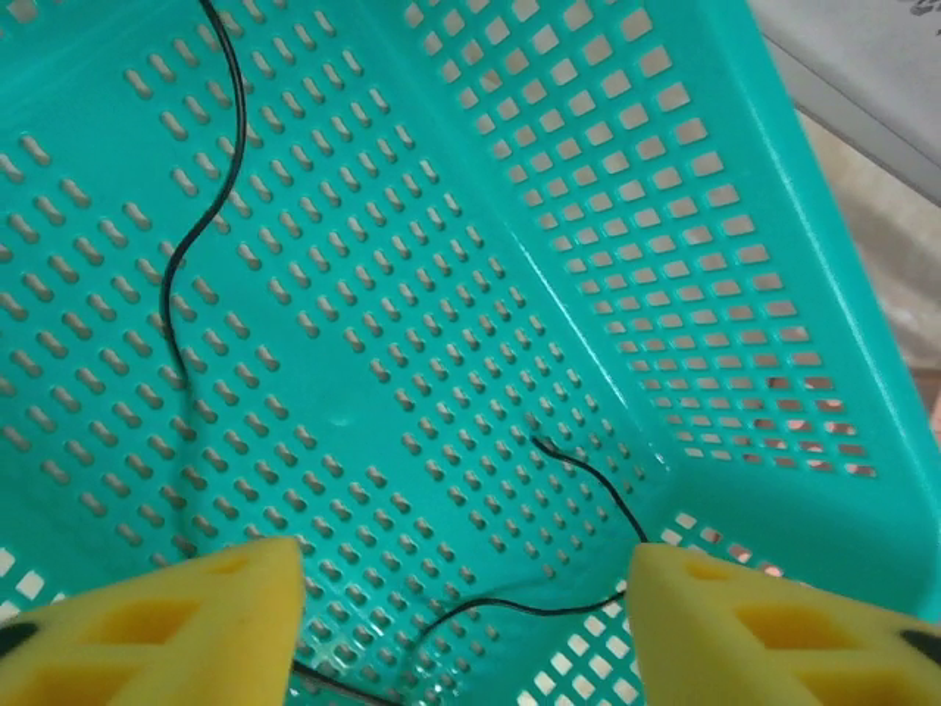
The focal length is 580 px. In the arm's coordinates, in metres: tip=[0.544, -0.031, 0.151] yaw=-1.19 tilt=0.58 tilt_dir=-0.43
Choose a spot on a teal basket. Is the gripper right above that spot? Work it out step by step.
Teal basket: at (706, 219)
Spot straight below the gripper: (313, 430)
Gap right in the image: about 0.104 m
Gap up in the image: about 0.071 m
Image right, in the arm's axes = (cos(yaw), sin(yaw)) = (cos(-1.19), sin(-1.19)) = (0.372, -0.928)
Image up, in the arm's axes = (-sin(yaw), cos(yaw)) = (0.928, 0.372)
Move = gap right * image right + gap up * image up = 0.104 * (0.372, -0.928) + 0.071 * (0.928, 0.372) = (0.105, -0.070) m
Target = tip + move = (0.544, -0.031) + (0.105, -0.070) = (0.649, -0.101) m
Length of the move = sqrt(0.105^2 + (-0.070)^2) = 0.126 m
Lined up (within 0.02 m)? 0.126 >= 0.02, so no
